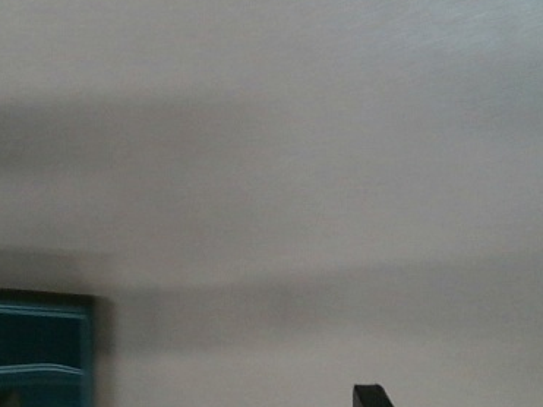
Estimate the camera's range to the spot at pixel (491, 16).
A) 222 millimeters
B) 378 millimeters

A

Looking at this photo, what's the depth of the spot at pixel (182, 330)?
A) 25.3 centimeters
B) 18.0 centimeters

A

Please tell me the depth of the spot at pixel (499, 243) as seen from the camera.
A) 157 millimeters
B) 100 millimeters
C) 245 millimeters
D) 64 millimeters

C

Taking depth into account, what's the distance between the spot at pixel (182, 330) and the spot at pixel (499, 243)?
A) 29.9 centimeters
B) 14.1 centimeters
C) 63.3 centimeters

B

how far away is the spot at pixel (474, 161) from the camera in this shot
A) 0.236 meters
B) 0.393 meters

A

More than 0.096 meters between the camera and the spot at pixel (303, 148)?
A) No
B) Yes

B

